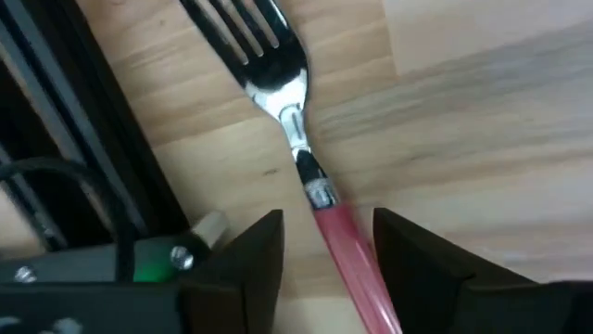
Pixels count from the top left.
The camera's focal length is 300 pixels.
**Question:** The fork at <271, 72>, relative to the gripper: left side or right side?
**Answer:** left

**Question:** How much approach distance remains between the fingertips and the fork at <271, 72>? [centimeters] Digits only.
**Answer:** 1.2

